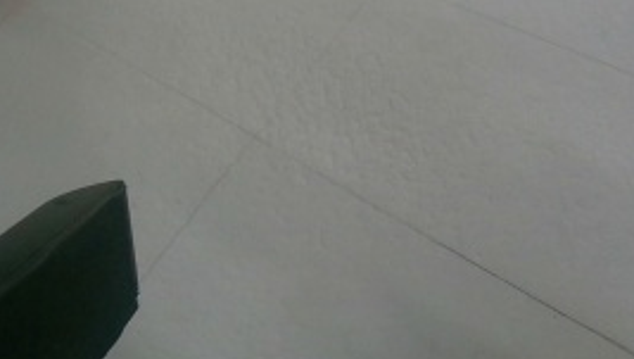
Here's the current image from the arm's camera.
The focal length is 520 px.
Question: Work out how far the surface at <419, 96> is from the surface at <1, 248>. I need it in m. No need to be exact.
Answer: 0.16

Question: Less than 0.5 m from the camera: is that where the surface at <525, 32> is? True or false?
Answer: true

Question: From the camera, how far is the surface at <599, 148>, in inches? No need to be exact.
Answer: 7

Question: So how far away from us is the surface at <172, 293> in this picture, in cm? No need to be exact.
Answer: 18

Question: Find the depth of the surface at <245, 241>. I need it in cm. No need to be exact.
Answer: 18

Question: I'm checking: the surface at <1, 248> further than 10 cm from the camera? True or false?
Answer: false

